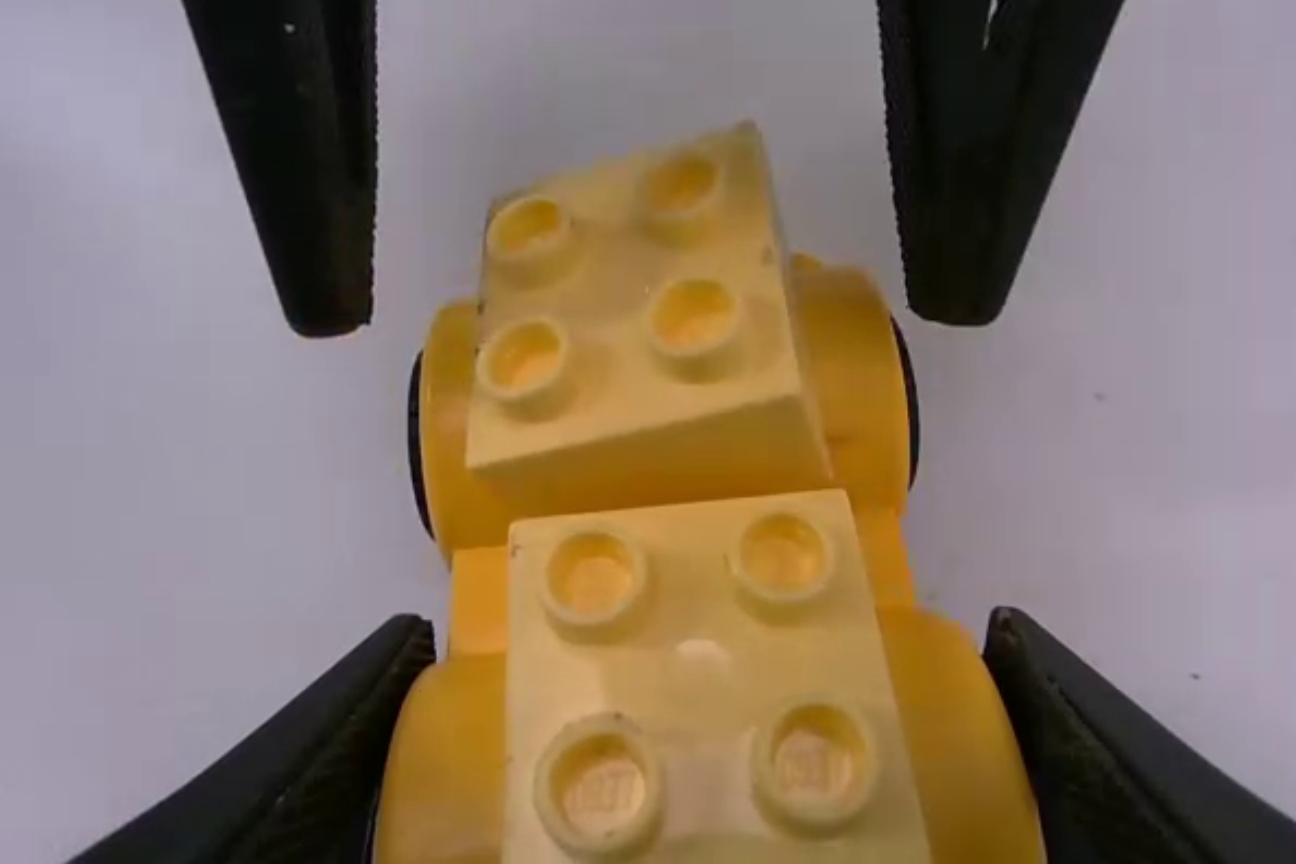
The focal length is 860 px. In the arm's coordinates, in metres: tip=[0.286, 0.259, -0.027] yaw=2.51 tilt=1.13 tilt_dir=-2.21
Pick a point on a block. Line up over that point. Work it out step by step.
Block: at (701, 705)
Spot straight below the gripper: (707, 664)
Gap right in the picture: about -0.001 m
Gap up in the picture: about -0.012 m
Picture right, in the arm's axes = (cos(yaw), sin(yaw)) = (cos(2.51), sin(2.51)) = (-0.807, 0.590)
Picture up, in the arm's axes = (-sin(yaw), cos(yaw)) = (-0.590, -0.807)
Move = gap right * picture right + gap up * picture up = -0.001 * (-0.807, 0.590) + (-0.012) * (-0.590, -0.807) = (0.008, 0.009) m
Target = tip + move = (0.286, 0.259) + (0.008, 0.009) = (0.294, 0.268) m
Length of the move = sqrt(0.008^2 + 0.009^2) = 0.012 m
Lined up to begin with (within 0.02 m)? 0.012 < 0.02, so yes
